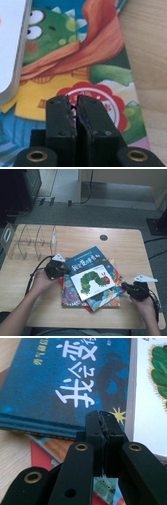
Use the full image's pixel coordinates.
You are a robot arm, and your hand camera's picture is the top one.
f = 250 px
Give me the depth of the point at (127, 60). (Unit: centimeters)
approximately 13.5cm

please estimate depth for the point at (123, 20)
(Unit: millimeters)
approximately 193mm

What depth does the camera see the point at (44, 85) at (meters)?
approximately 0.128m

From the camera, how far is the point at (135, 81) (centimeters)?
approximately 16.3cm

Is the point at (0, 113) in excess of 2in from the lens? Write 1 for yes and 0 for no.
1

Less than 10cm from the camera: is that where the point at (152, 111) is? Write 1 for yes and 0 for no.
0

